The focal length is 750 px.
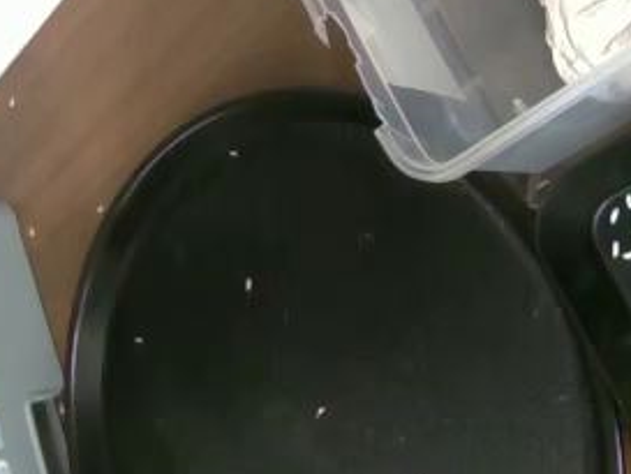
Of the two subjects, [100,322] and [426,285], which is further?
[100,322]

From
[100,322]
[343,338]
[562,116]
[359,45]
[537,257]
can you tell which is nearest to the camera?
[562,116]

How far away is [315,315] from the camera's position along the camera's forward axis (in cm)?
40.1

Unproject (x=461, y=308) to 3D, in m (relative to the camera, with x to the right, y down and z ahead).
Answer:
(0.067, 0.033, 0.349)

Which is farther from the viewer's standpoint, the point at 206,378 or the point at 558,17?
the point at 206,378

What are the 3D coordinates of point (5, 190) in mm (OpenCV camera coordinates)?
(-249, -37, 595)

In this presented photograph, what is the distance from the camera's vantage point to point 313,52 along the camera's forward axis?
1.349 ft

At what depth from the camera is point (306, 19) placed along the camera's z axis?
415 millimetres

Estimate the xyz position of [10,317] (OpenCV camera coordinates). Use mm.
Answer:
(-221, 59, 537)

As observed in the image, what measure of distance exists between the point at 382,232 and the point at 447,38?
98mm

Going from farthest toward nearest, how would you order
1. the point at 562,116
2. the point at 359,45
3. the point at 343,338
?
1. the point at 343,338
2. the point at 359,45
3. the point at 562,116

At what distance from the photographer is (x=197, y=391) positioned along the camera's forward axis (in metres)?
0.454

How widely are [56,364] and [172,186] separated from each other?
176mm

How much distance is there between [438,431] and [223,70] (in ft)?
0.799

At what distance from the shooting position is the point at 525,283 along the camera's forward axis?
1.087 feet

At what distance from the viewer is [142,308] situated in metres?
0.486

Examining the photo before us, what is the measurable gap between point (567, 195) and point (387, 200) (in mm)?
91

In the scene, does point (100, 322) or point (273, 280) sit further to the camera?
point (100, 322)

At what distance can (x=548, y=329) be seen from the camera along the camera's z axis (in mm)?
324

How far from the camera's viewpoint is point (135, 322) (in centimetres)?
49.1

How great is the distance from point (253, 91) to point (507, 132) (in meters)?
0.231

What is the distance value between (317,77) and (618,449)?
0.772 feet

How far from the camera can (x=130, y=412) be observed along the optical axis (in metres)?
0.491
